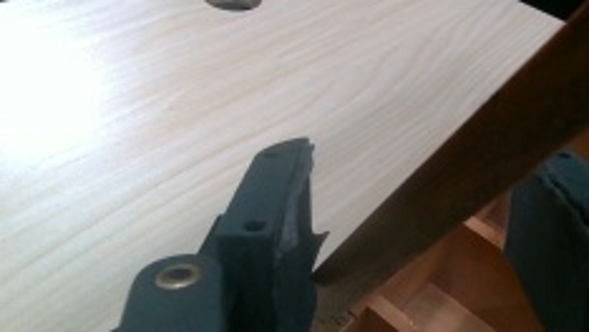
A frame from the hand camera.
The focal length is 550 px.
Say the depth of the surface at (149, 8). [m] I'd estimate 0.446 m.
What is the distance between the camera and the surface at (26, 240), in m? About 0.273 m.
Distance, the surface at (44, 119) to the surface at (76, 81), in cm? ~4.1 cm
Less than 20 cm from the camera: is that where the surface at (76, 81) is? no
